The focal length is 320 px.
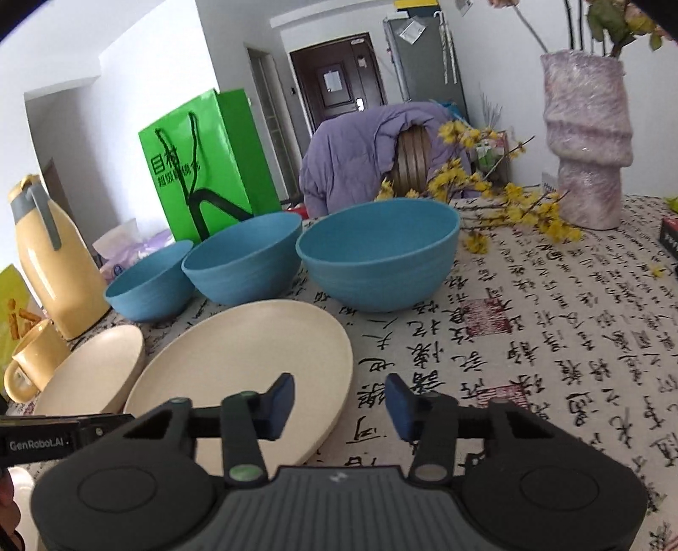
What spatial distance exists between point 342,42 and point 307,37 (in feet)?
1.67

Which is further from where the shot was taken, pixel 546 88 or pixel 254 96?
pixel 254 96

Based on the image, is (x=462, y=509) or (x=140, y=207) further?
(x=140, y=207)

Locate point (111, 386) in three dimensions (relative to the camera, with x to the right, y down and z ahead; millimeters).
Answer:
(-267, 94, 289)

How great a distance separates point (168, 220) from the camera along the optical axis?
469 mm

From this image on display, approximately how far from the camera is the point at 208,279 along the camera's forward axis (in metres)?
0.30

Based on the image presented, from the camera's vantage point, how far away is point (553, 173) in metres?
1.05

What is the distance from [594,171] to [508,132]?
1574 millimetres

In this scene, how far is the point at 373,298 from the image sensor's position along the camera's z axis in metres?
0.25

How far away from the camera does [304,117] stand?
403.4 cm

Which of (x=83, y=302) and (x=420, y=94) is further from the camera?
(x=420, y=94)

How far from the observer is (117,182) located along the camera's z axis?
271.7cm

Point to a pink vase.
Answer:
(589,140)

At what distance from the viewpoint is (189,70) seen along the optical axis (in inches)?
76.92

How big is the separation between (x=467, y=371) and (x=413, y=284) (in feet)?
0.25

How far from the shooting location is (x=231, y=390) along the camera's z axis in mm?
248

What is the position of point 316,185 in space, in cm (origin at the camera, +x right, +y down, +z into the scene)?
(-8.2, -42.5, 105.3)

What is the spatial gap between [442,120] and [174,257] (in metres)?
0.87
